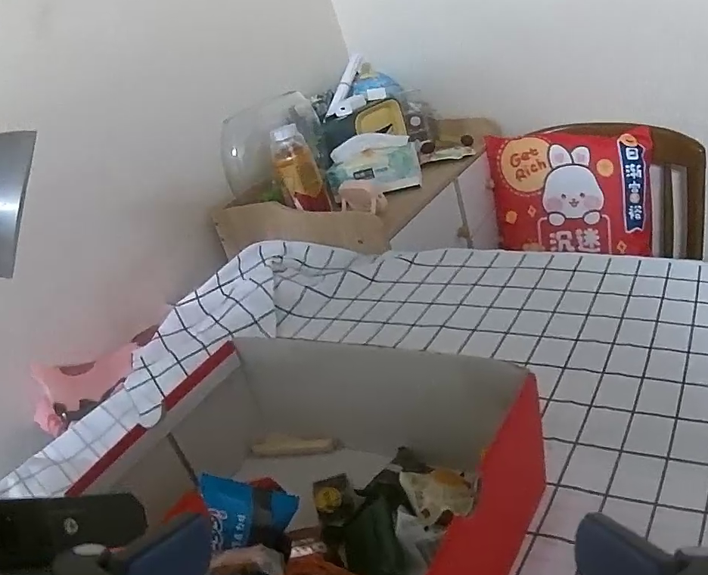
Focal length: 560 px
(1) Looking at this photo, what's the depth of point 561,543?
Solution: The estimated depth of point 561,543 from the camera is 32.9 cm.
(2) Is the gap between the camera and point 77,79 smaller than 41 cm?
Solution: no
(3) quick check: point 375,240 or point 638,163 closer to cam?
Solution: From the camera's viewpoint, the closer of point 375,240 and point 638,163 is point 375,240.
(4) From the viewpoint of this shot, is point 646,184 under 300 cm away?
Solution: yes
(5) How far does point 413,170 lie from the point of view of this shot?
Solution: Point 413,170 has a depth from the camera of 99.5 cm.
